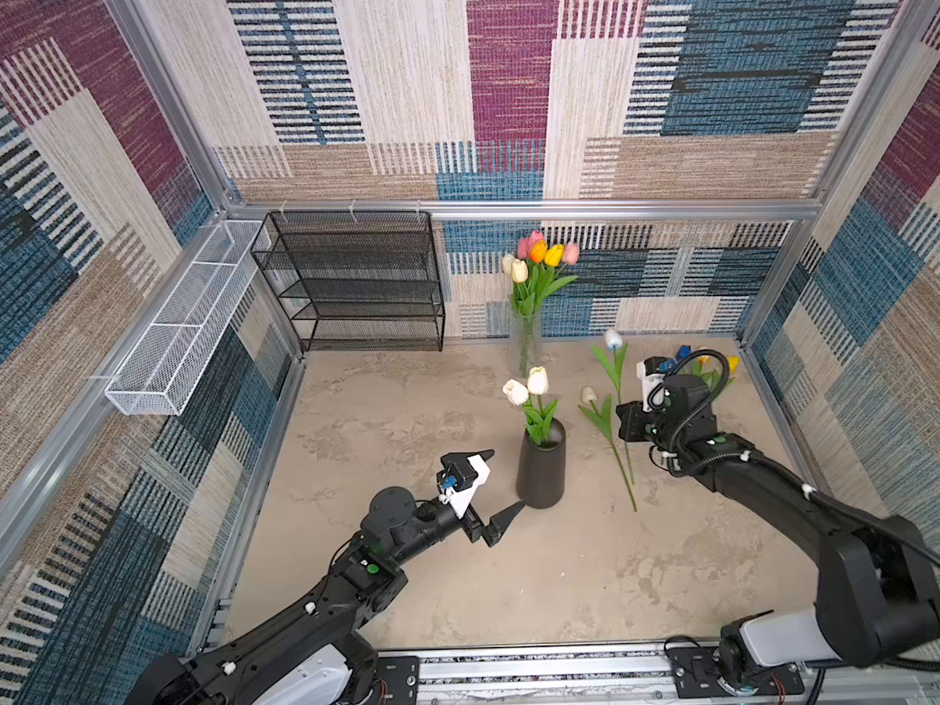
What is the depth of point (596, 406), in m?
1.102
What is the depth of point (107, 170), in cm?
67.9
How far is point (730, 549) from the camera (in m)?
0.887
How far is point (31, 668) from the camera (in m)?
0.554
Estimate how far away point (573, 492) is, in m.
0.965
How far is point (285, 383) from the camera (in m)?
1.211
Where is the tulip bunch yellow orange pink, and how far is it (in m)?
(543, 279), 0.990 m
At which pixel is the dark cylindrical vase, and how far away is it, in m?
(542, 469), 0.884 m
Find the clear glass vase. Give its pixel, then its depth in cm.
(528, 329), 106.7 cm
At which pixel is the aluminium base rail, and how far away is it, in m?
(596, 693), 0.738 m
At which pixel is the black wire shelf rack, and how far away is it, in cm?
(347, 281), 112.4 cm
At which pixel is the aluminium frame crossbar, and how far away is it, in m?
(415, 210), 0.939 m
